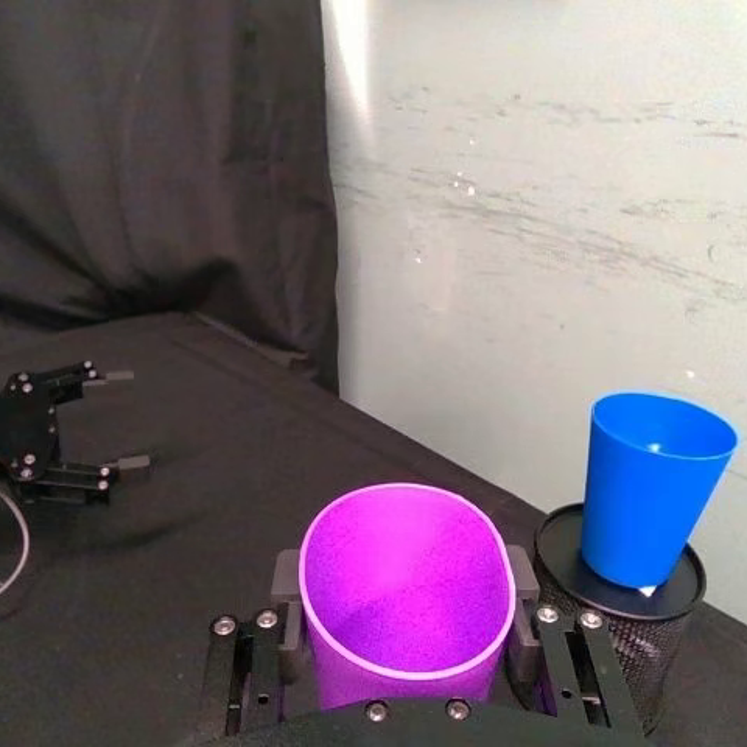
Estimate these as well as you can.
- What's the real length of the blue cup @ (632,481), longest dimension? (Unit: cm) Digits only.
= 9.5
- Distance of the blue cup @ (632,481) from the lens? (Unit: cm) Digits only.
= 27.1
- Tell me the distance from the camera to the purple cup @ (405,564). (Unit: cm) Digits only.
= 17.0
